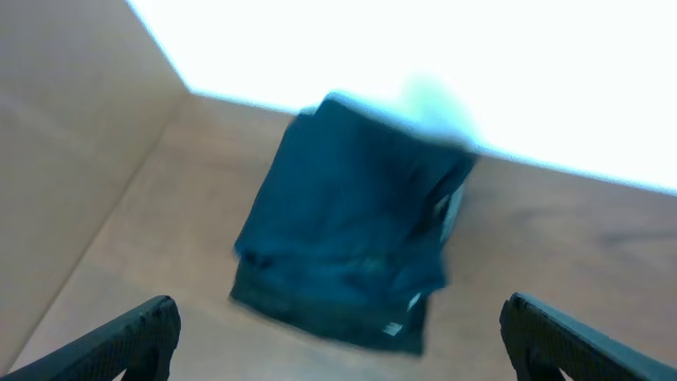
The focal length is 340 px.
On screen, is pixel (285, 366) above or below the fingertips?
below
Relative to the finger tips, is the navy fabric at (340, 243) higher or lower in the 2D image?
higher
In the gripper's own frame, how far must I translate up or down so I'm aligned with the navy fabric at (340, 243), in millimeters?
down: 161 millimeters
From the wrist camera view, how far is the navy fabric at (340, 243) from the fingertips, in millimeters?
roughly 310 millimeters
